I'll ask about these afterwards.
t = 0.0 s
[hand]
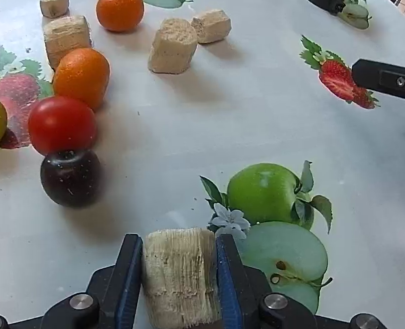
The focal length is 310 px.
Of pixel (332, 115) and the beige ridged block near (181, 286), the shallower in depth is the beige ridged block near (181, 286).
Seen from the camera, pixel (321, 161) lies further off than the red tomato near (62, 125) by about 2.4 inches.
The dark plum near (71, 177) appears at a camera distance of 4.7 inches.
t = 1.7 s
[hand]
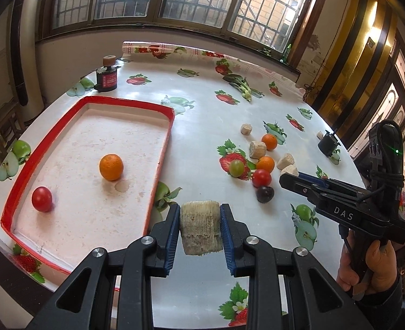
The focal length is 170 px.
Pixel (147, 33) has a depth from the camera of 38.8 inches.
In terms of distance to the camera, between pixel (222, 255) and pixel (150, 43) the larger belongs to pixel (150, 43).
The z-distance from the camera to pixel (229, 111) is 16.0 inches.
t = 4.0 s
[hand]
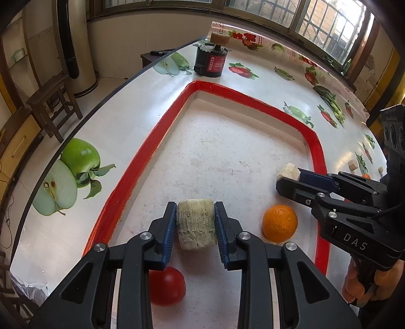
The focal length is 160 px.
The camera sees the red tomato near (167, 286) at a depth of 3.0 inches.
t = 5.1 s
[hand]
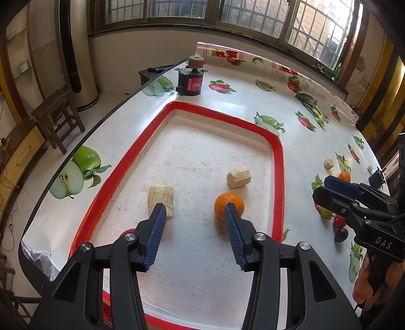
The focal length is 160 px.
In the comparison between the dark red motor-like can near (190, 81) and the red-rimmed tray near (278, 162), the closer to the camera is the red-rimmed tray.
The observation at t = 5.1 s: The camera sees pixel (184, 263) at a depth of 5.6 inches.
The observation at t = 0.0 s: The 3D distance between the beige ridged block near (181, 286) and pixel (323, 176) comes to 4.8 inches.
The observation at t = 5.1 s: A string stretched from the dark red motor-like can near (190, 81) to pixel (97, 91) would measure 79.3 inches.
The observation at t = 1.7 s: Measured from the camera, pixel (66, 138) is 8.7 inches away.
